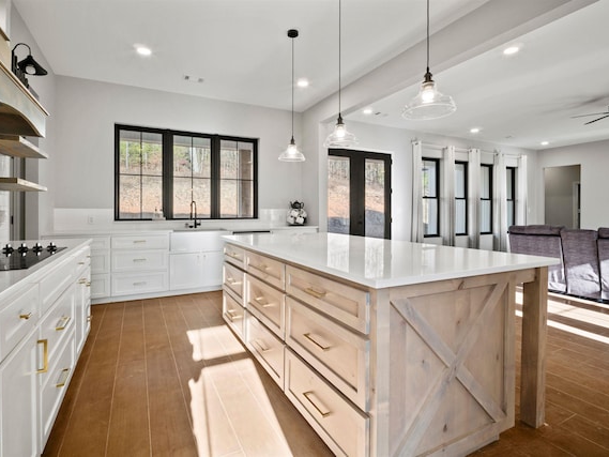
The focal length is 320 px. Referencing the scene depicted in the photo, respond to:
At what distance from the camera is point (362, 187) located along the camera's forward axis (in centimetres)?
632

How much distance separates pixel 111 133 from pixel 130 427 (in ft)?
13.0

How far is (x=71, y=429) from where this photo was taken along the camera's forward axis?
1.69m

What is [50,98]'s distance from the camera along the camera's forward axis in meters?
3.86

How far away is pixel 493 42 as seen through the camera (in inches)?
111

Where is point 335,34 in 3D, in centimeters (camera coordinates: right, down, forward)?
(31, -198, 333)

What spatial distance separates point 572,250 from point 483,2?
3335mm

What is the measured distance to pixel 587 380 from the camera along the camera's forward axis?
7.43 ft

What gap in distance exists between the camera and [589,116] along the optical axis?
590 cm

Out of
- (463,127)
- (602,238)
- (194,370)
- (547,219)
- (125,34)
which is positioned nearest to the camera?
(194,370)

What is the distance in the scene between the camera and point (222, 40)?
3400 mm

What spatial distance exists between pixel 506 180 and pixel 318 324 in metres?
8.78

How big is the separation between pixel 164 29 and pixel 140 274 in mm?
2854

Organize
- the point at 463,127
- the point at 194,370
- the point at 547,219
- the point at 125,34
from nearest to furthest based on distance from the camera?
the point at 194,370
the point at 125,34
the point at 463,127
the point at 547,219

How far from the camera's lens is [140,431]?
5.56 feet

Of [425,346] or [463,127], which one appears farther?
[463,127]

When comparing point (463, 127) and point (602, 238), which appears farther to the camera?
point (463, 127)

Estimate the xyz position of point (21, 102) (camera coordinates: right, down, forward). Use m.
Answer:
(-1.48, -0.66, 1.65)

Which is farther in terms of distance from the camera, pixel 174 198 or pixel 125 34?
pixel 174 198

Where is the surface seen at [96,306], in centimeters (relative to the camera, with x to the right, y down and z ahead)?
(-256, 96, 390)

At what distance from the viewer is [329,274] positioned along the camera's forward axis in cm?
151

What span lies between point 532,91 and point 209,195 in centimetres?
505

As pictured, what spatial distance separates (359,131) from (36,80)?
4847 mm
